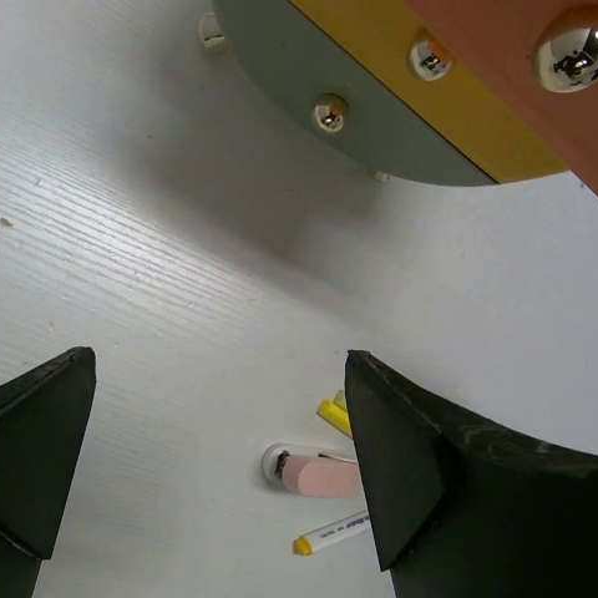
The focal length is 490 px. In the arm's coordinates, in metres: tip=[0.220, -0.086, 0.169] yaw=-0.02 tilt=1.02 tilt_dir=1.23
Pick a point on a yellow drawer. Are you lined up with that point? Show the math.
Yellow drawer: at (431, 107)
Spot straight below the gripper: (106, 344)
Gap right in the picture: about 0.146 m
Gap up in the picture: about 0.130 m
Picture right, in the arm's axes = (cos(yaw), sin(yaw)) = (cos(-0.02), sin(-0.02)) = (1.000, -0.020)
Picture up, in the arm's axes = (-sin(yaw), cos(yaw)) = (0.020, 1.000)
Move = gap right * picture right + gap up * picture up = 0.146 * (1.000, -0.020) + 0.130 * (0.020, 1.000) = (0.149, 0.127) m
Goal = tip + move = (0.220, -0.086) + (0.149, 0.127) = (0.369, 0.041) m
Distance to move = sqrt(0.149^2 + 0.127^2) = 0.196 m
Lined up (within 0.02 m)? 0.196 >= 0.02, so no
